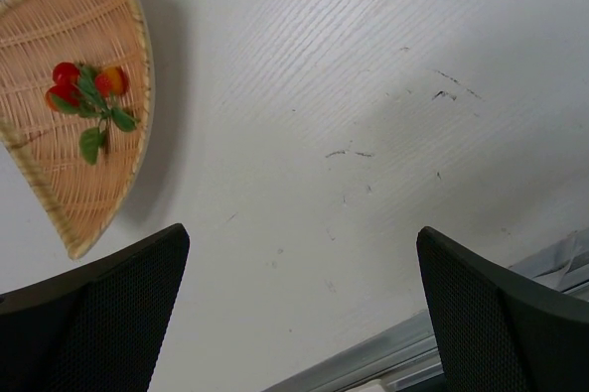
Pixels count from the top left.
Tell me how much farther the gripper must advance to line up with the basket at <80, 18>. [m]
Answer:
0.221 m
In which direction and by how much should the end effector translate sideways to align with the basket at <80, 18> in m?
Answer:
left: 0.188 m
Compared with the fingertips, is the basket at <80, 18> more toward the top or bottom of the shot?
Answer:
top
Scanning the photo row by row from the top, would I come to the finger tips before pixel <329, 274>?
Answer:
yes
